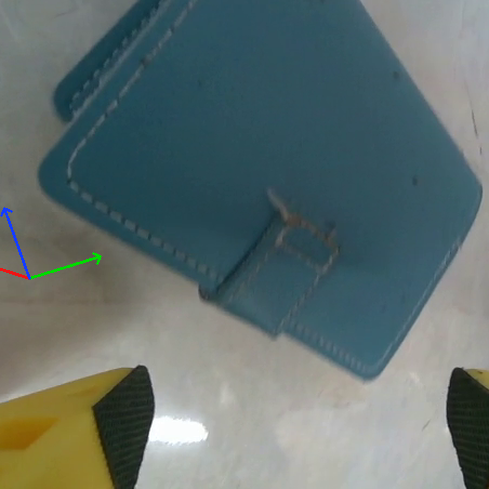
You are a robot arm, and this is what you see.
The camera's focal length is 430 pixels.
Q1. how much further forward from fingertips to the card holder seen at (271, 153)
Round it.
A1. approx. 2 cm

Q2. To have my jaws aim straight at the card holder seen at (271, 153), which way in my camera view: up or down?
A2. up

